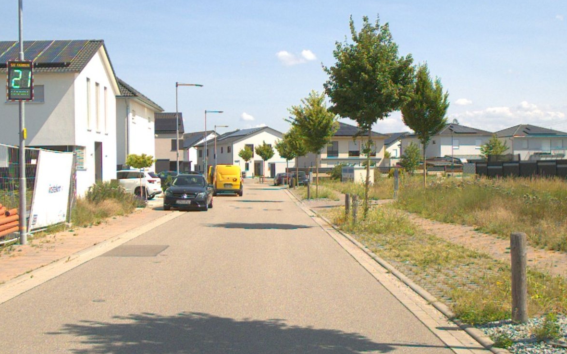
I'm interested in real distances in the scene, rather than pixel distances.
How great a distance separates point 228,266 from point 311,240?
5.22m

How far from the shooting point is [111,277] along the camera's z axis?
446 inches

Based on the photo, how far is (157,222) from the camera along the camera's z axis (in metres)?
24.5

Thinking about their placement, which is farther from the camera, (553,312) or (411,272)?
(411,272)

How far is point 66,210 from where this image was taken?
20.5m

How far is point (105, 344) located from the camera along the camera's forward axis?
6.94 m

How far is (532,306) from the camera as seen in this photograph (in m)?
8.54

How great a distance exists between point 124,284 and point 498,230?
33.8 ft

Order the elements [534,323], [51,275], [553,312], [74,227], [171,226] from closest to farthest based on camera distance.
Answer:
[534,323], [553,312], [51,275], [74,227], [171,226]

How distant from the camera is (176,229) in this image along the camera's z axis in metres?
21.3

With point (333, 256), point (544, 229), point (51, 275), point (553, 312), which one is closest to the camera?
point (553, 312)

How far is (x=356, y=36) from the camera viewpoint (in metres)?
23.0

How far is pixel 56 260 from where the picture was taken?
13.5 m

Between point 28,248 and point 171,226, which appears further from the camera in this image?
point 171,226

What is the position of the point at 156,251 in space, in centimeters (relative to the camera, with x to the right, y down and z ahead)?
(-249, 140, 1520)

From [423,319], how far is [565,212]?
10950 mm

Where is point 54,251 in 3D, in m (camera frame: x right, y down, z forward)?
(-4.37, 1.36, 14.68)

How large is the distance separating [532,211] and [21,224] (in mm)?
11318

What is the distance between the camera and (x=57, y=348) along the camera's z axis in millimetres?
6767

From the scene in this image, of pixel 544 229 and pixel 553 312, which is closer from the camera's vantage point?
pixel 553 312

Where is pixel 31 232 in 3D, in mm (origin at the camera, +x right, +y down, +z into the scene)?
(-5712, 1193, 17497)

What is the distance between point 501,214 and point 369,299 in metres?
10.9

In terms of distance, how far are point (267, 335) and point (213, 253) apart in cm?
754
